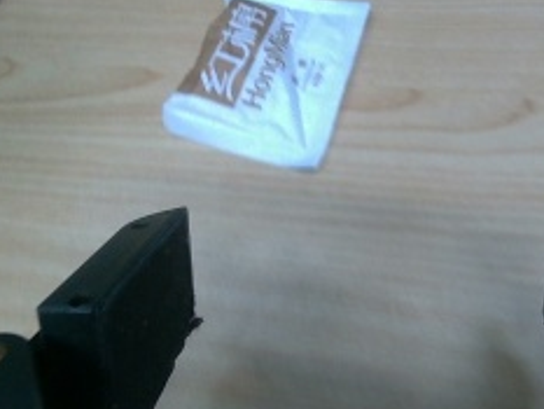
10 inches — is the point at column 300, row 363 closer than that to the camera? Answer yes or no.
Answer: yes
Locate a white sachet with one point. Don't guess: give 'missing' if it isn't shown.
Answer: column 272, row 71
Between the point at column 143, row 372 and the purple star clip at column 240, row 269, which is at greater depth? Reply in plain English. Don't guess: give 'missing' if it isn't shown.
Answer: missing
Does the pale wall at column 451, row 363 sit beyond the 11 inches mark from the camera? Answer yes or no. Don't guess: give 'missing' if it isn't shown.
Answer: missing
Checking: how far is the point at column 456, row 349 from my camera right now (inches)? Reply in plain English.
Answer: The point at column 456, row 349 is at a depth of 4.3 inches.
